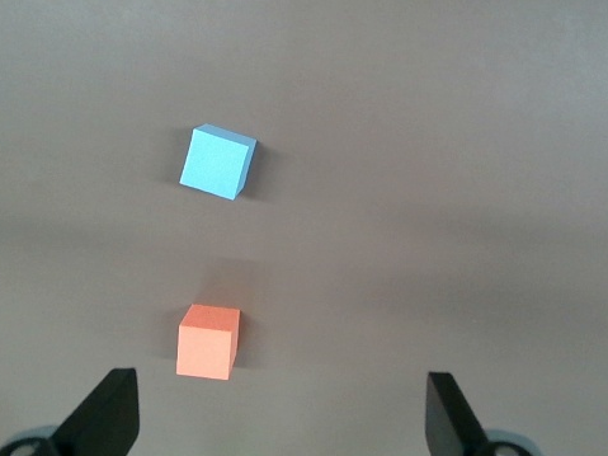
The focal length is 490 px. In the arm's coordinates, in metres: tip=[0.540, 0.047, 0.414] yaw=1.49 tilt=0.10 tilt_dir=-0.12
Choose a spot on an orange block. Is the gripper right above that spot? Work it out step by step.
Orange block: pixel (207, 332)
Going straight down, the gripper lands at: (307, 176)
Gap right in the picture ~ -0.115 m
Gap up in the picture ~ -0.168 m
Picture right, in the arm's axes = (cos(yaw), sin(yaw)) = (cos(1.49), sin(1.49)) = (0.081, 0.997)
Picture up, in the arm's axes = (-sin(yaw), cos(yaw)) = (-0.997, 0.081)
Move = gap right * picture right + gap up * picture up = -0.115 * (0.081, 0.997) + (-0.168) * (-0.997, 0.081) = (0.158, -0.128) m
Target = tip + move = (0.540, 0.047) + (0.158, -0.128) = (0.698, -0.081) m
Length of the move = sqrt(0.158**2 + (-0.128)**2) = 0.203 m
Lined up (within 0.02 m)? 0.203 >= 0.02, so no
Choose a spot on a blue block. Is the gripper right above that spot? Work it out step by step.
Blue block: pixel (218, 158)
Going straight down, the gripper lands at: (307, 176)
Gap right in the picture ~ -0.090 m
Gap up in the picture ~ 0.031 m
Picture right, in the arm's axes = (cos(yaw), sin(yaw)) = (cos(1.49), sin(1.49)) = (0.081, 0.997)
Picture up, in the arm's axes = (-sin(yaw), cos(yaw)) = (-0.997, 0.081)
Move = gap right * picture right + gap up * picture up = -0.090 * (0.081, 0.997) + 0.031 * (-0.997, 0.081) = (-0.038, -0.087) m
Target = tip + move = (0.540, 0.047) + (-0.038, -0.087) = (0.502, -0.040) m
Length of the move = sqrt((-0.038)**2 + (-0.087)**2) = 0.095 m
Lined up (within 0.02 m)? 0.095 >= 0.02, so no
